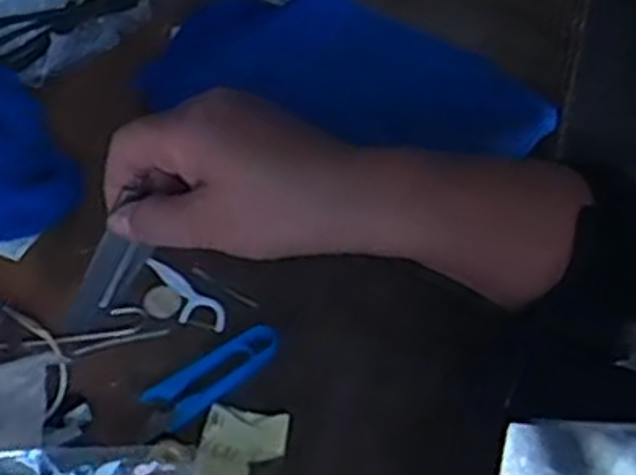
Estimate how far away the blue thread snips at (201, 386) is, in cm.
46.2
